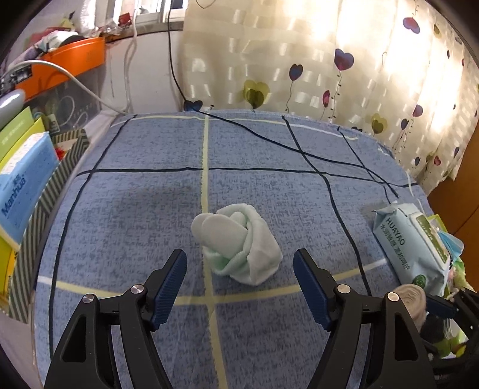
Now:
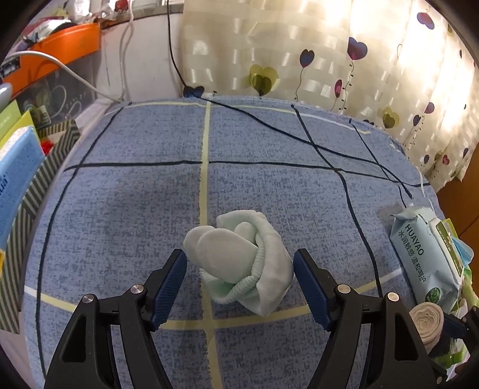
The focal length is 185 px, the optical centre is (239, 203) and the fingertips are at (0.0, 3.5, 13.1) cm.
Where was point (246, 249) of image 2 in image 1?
[238, 229]
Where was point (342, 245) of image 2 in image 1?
[326, 237]
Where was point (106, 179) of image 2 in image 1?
[119, 182]
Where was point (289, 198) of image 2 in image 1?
[277, 198]
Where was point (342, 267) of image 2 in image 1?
[325, 255]
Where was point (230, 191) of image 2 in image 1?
[227, 192]
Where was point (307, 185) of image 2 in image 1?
[293, 186]
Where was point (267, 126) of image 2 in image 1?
[259, 137]
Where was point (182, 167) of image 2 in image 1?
[186, 173]
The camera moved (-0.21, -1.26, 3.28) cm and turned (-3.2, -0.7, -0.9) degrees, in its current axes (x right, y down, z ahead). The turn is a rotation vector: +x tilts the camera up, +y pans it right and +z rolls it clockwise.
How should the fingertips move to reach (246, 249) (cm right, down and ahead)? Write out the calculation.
Same point in image 1: (238, 229)
Lens distortion: small
Without the rotation = (238, 229) rotated by (3.2, 0.7, 0.9) degrees = (240, 219)
Disparity in y = 219 - 249 = -30 px
Pixels from centre = 219 - 203 = 16 px
Depth = (focal length * move down - pixels from centre * move ahead) / disparity = (185 * (-1.26) - 16 * 3.28) / (-30) = (-233.1 - 52.48) / (-30) = -285.58 / (-30) = 9.5 cm
Right of the camera = (x - centre x) * depth / focal length = (246 - 239) * 9.5 / 185 = 0.4 cm
Down from the camera = (y - centre y) * depth / focal length = (249 - 203) * 9.5 / 185 = 2.4 cm
Offset = (right, down, depth) - fingertips = (0.4, 2.4, 9.5) - (0.0, 3.5, 13.1) = (0.4, -1.1, -3.6) cm
Between the fingers? no
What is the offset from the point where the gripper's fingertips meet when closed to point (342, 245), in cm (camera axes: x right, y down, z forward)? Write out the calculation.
Same point in image 1: (326, 237)
Lens distortion: too large to triangulate
Estimated depth: about 15.9 cm
Right of the camera: about 10.3 cm
Down from the camera: about 4.2 cm
Offset = (right, down, depth) - fingertips = (10.3, 4.2, 15.9) - (0.0, 3.5, 13.1) = (10.3, 0.7, 2.8) cm
Between the fingers? no
